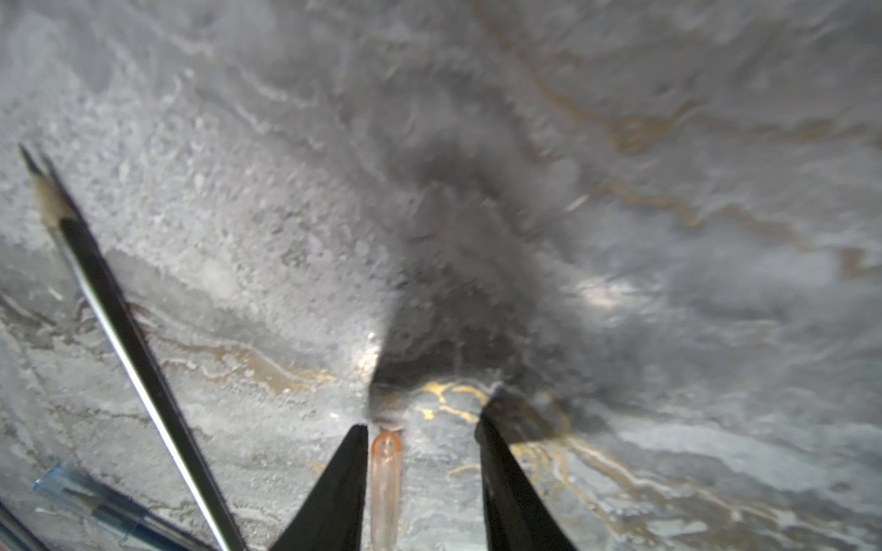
**Question:** Operator check: the translucent orange plastic cover at (385,477) left or right of TCP?
**Answer:** Left

**Question:** Operator check: the black pencil at (132,348) left or right of TCP?
**Answer:** Left

**Question:** Is moving up or moving down in the wrist cam view what aims the gripper at the translucent orange plastic cover at (385,477)?
**Answer:** Down

**Question:** vertical offset of the black pencil at (132,348) from the tool axis in the end effector's frame (cm)?
**Answer:** Up by 1.9 cm

**Question:** If the end effector travels 2.9 cm straight along where it's pointed, does it stop short of the black pencil at (132,348)? Reply YES or NO.
**Answer:** NO

**Question:** depth of the translucent orange plastic cover at (385,477)
[cm]
**Answer:** 11.0 cm

